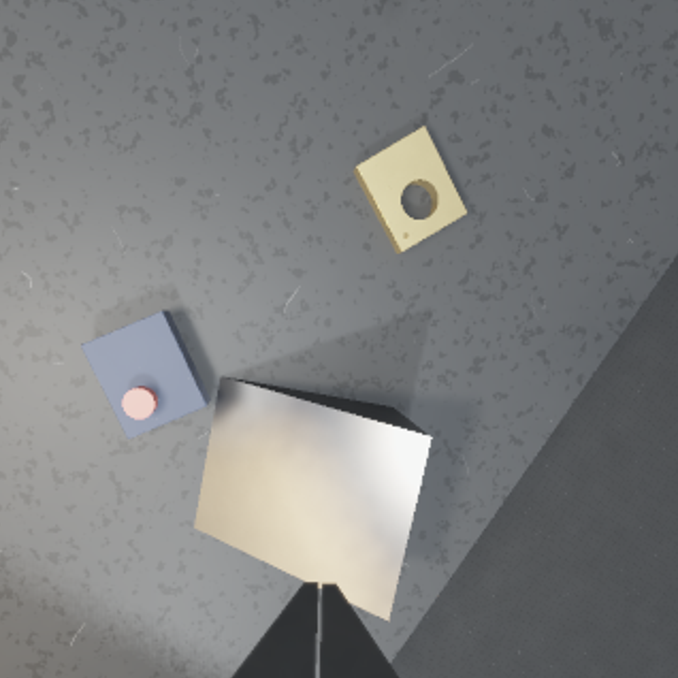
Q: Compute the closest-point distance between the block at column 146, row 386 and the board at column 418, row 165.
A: Around 18.5 centimeters
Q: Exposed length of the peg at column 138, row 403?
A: Around 1.1 centimeters
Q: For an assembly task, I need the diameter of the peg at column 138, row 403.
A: Around 2.3 centimeters
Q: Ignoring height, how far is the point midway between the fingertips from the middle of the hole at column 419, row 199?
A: Around 19.1 centimeters
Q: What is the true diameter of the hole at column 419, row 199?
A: Around 3.1 centimeters
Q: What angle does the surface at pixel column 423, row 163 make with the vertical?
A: Around 90°
